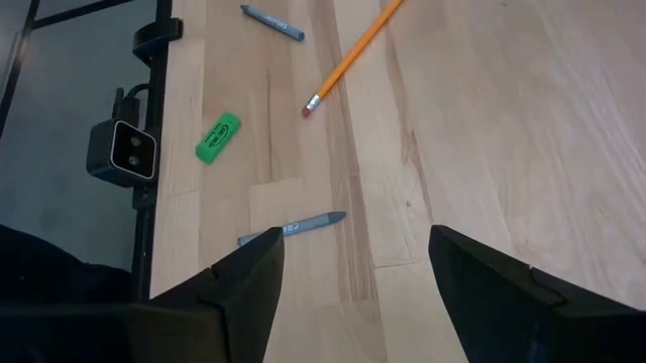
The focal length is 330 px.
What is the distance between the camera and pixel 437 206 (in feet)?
0.773

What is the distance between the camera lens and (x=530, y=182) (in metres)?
0.226

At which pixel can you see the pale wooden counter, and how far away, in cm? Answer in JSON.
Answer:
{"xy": [486, 131], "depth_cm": 24.4}

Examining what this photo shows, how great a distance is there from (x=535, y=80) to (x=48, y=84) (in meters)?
2.219

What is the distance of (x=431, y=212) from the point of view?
0.235 meters

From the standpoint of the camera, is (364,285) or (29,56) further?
(29,56)

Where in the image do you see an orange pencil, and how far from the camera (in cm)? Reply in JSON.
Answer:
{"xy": [354, 50], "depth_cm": 28.7}

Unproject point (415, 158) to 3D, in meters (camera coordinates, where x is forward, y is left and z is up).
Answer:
(0.250, -0.070, 0.019)

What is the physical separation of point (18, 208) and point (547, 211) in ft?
6.554

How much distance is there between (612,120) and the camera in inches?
8.89

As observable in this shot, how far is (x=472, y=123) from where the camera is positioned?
248 millimetres

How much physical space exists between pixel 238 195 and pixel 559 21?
295mm

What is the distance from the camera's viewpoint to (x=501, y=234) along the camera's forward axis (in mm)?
220

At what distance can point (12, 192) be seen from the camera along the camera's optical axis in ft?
4.979

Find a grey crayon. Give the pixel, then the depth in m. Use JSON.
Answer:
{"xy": [292, 227], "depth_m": 0.250}

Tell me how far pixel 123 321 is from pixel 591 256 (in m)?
0.257

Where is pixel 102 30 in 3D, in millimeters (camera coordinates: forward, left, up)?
(1740, 1194, 823)

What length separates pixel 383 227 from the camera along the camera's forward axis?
240 mm

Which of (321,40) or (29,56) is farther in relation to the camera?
(29,56)

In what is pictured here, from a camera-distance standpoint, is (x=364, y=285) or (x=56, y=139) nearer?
(x=364, y=285)

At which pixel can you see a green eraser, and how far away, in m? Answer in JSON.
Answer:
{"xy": [218, 136], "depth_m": 0.291}
